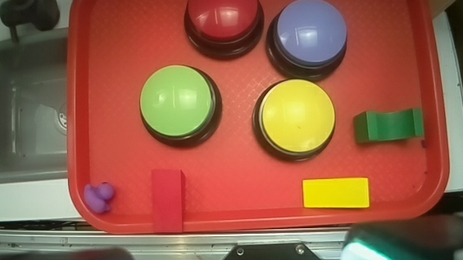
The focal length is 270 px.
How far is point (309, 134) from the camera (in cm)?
26.5
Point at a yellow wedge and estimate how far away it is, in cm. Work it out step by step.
Location: (335, 193)
Edges: (302, 192), (369, 192)
Apparent size = 369 - 302 = 67 px
Actual size ~ 6.6 cm
Distance from the camera = focal length * actual size / apparent size = 270 * 6.6 / 67 = 26.6 cm
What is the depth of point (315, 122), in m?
0.265
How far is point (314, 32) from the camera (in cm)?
26.3
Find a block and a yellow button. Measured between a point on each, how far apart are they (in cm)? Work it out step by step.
Block: at (388, 125), depth ~ 27.7 cm
Yellow button: at (297, 117), depth ~ 26.4 cm
Difference in the image plane ~ 9.7 cm
Depth difference = 27.7 - 26.4 = 1.3 cm
Straight-line distance = sqrt(difference in the image plane**2 + depth difference**2) = sqrt(9.7**2 + 1.3**2) = 9.8 cm
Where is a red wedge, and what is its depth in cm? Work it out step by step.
Location: (167, 201)
Edges: (168, 170), (168, 232)
Apparent size = 232 - 170 = 62 px
Actual size ~ 6.4 cm
Distance from the camera = focal length * actual size / apparent size = 270 * 6.4 / 62 = 27.9 cm
